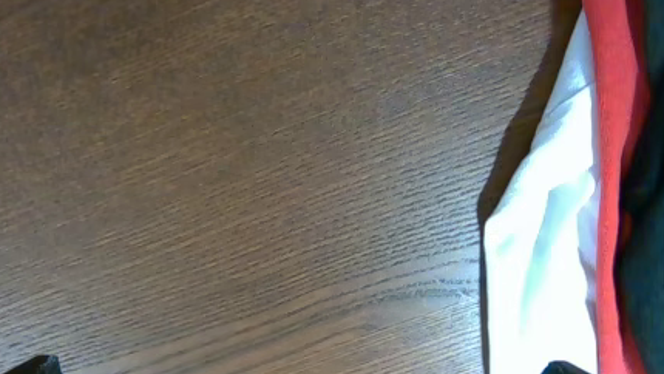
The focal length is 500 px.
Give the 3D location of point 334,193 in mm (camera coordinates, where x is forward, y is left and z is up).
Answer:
(210, -1, -3)

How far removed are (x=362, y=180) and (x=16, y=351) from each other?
174mm

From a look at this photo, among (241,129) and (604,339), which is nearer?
(241,129)

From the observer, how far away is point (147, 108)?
0.19 metres

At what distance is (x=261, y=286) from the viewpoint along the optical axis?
21.9cm

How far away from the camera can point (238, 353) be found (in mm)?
227

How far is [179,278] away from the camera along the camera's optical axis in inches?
8.43

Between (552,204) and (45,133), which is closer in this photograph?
(45,133)

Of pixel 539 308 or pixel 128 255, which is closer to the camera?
pixel 128 255

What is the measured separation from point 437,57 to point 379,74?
0.02m

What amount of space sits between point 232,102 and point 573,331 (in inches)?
7.27

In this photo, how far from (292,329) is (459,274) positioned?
0.260 ft

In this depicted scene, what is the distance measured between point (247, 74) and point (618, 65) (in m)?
0.14

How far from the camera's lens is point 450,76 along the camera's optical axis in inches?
7.94

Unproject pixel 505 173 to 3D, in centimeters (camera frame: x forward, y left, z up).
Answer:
(21.6, -7.3, 0.5)

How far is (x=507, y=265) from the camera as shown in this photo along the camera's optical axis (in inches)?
8.84

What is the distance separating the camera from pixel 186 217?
207 millimetres

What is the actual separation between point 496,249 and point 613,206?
48 mm

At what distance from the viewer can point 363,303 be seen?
22.6 cm

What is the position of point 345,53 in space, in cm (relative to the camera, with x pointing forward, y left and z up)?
(19.5, -0.5, 5.1)

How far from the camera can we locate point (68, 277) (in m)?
0.21
